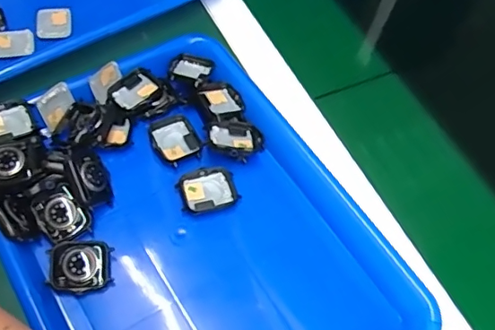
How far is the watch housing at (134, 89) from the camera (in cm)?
46.8
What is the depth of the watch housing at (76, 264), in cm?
38.1
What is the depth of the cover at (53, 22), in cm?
52.0
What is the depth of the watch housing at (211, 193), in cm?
42.6
